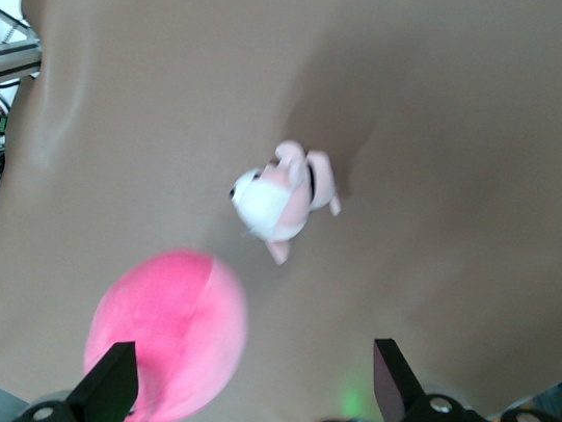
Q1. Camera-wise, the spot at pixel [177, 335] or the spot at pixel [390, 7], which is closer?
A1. the spot at pixel [177, 335]

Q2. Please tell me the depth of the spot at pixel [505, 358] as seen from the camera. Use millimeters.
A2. 809 mm

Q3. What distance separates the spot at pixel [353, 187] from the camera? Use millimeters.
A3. 682 mm

